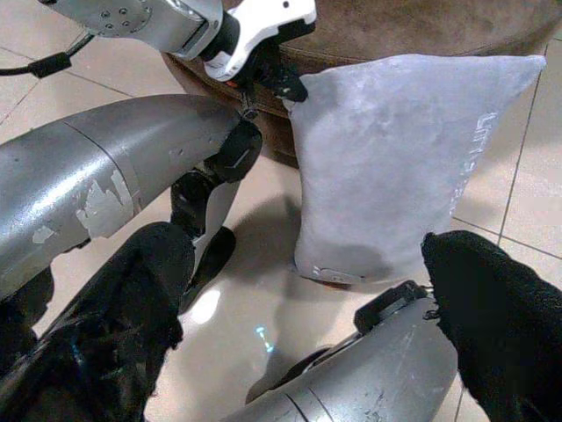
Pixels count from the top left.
dist pixel (435, 286) to the pillow at (386, 176) (millimeters): 334
pixel (359, 25) range from camera (millimeters): 406
the pillow at (386, 176) z-depth (millimeters): 421
nearer item, pixel (43, 181) vs pixel (547, 210): pixel (43, 181)
pixel (431, 145) distance to camera (millimeters): 393
